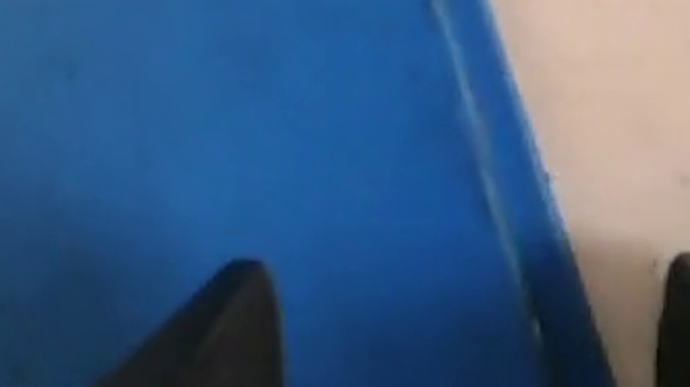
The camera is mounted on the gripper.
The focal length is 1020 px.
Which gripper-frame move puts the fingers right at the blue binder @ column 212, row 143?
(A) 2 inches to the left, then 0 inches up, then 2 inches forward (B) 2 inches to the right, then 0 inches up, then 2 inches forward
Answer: (A) 2 inches to the left, then 0 inches up, then 2 inches forward
